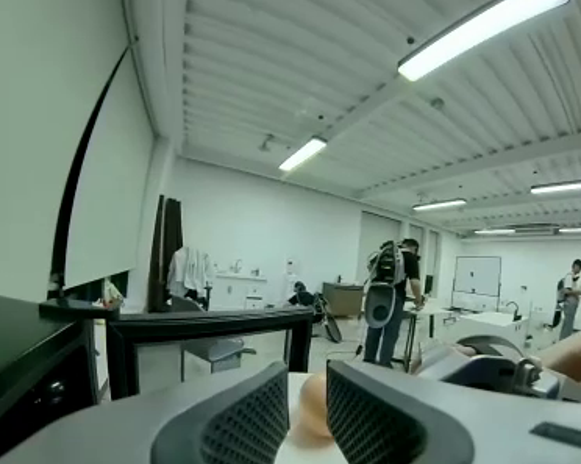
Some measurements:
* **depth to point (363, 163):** 387 centimeters
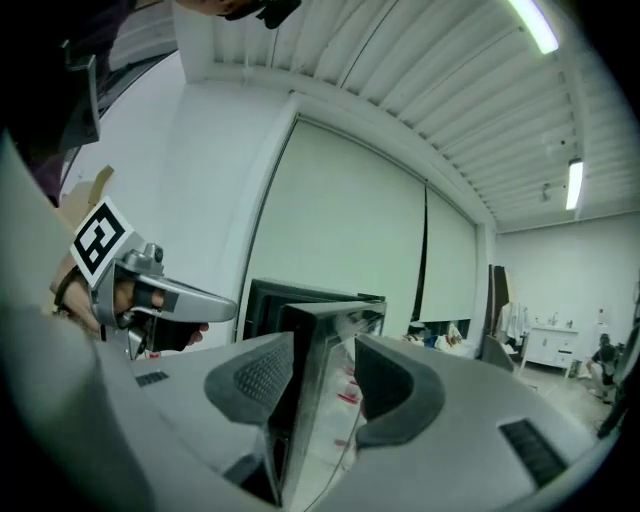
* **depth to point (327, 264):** 117 centimeters
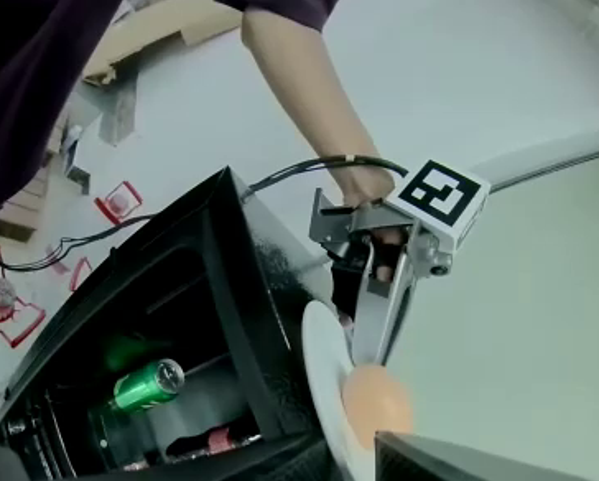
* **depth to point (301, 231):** 73 centimeters
